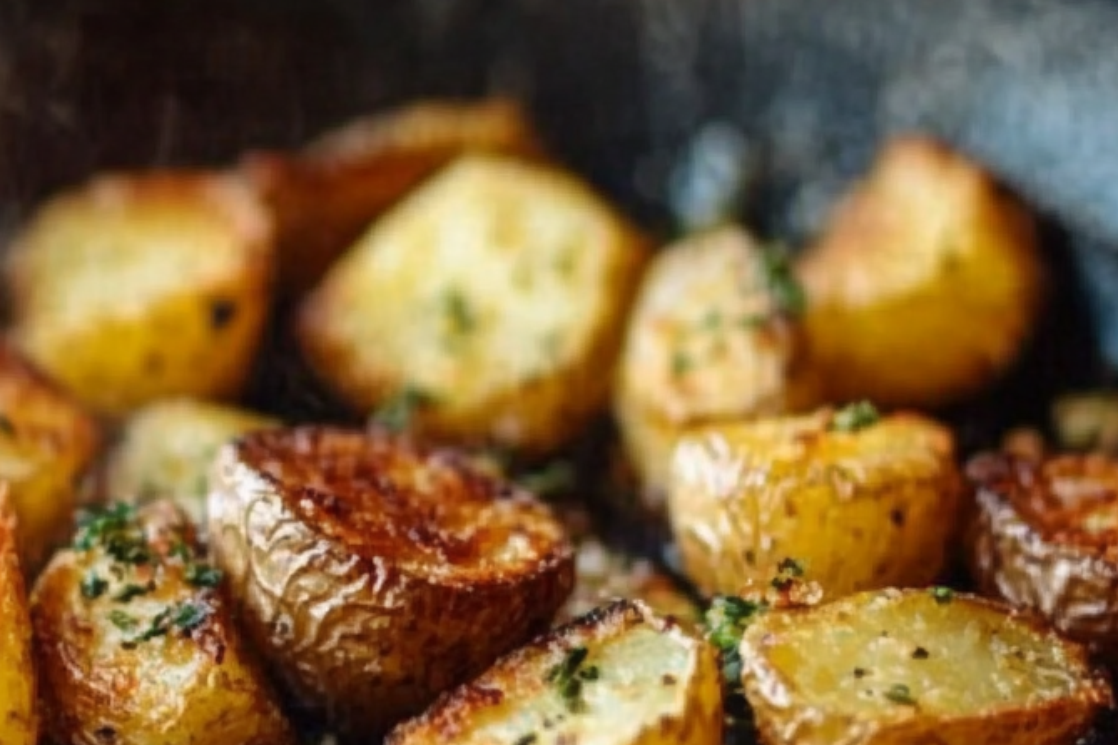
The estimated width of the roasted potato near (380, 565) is 4.6cm.
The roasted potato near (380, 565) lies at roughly 43.5cm from the camera.
